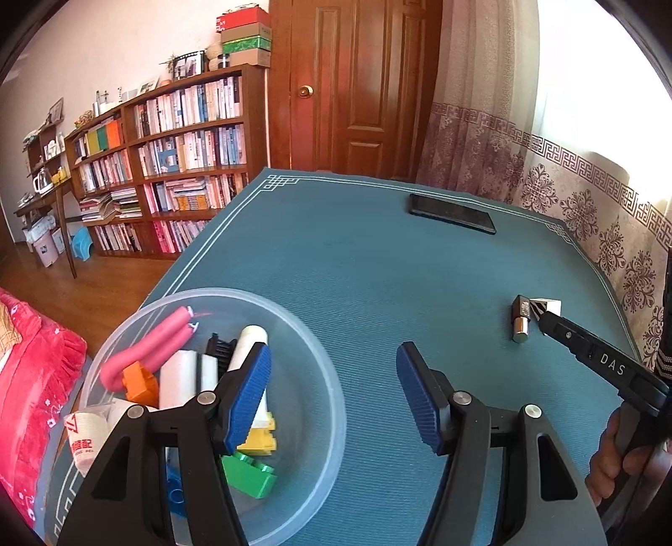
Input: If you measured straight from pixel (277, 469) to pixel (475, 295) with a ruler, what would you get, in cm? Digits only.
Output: 27.3
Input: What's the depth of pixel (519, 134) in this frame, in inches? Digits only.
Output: 21.6
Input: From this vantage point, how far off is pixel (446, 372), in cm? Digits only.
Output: 20.4
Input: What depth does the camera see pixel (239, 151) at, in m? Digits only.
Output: 1.099
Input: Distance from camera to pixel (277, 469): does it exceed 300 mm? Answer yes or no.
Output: no
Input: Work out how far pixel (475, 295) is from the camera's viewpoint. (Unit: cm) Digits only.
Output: 27.4
